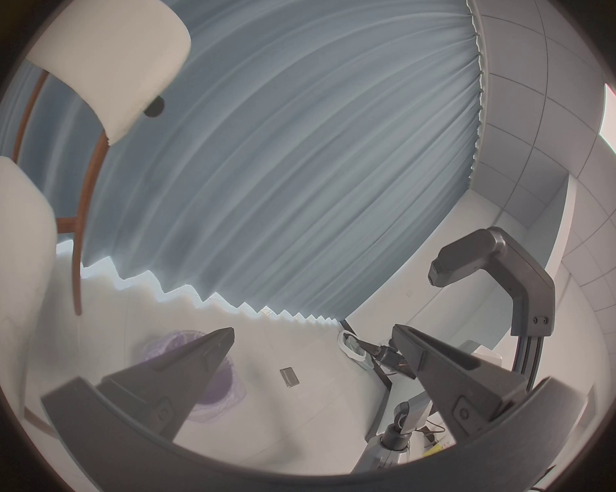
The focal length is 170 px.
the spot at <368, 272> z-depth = 157.3 cm
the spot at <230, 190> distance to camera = 54.5 cm
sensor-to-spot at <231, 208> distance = 55.7 cm
